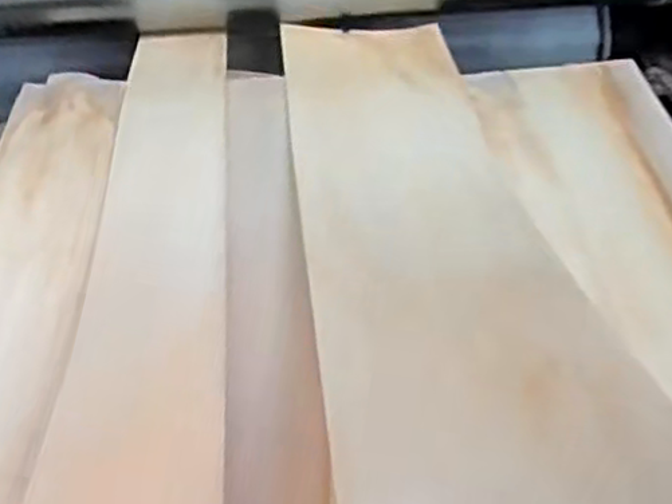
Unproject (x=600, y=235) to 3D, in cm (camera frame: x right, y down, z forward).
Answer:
(26.9, -1.8, 95.2)

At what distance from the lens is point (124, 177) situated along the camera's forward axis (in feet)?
3.219

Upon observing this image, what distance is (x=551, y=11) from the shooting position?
150.0 cm

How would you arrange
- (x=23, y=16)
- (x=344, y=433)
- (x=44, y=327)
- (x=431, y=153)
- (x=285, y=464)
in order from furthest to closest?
1. (x=23, y=16)
2. (x=431, y=153)
3. (x=44, y=327)
4. (x=285, y=464)
5. (x=344, y=433)

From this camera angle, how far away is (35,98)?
1.094 m

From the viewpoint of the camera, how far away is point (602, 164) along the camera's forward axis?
1019 mm

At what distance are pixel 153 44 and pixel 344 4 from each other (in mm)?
283

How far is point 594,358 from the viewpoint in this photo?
67.1 centimetres

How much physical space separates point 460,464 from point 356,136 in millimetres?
541

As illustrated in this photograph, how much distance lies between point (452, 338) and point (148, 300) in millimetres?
297

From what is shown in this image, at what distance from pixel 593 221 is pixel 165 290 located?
1.497 ft

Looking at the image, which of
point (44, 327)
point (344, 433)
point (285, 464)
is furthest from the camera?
point (44, 327)

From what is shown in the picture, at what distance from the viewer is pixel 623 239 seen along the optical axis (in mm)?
945

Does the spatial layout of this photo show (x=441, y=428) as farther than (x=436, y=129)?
No

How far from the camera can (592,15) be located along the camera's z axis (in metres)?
1.494

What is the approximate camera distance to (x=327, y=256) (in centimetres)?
84.5

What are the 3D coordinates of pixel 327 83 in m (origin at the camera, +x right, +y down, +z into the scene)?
(-0.014, -0.220, 1.142)

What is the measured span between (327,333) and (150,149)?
0.397m

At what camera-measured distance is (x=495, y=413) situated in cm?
63.2

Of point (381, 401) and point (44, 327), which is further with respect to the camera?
point (44, 327)

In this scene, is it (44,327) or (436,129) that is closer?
(44,327)

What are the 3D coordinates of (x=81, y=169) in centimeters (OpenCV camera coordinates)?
(-30.1, -9.7, 99.2)

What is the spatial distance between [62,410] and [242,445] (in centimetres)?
15.2
